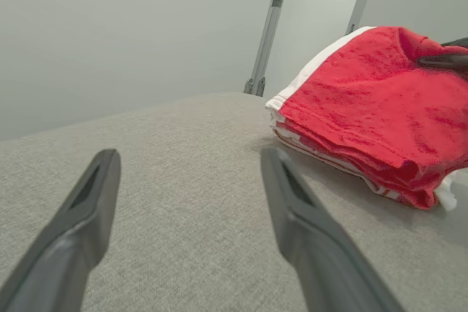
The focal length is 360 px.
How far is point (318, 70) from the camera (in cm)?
35.5
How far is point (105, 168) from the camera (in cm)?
9.4
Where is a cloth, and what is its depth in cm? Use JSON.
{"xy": [404, 122], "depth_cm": 29.7}
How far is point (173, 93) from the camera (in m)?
0.931
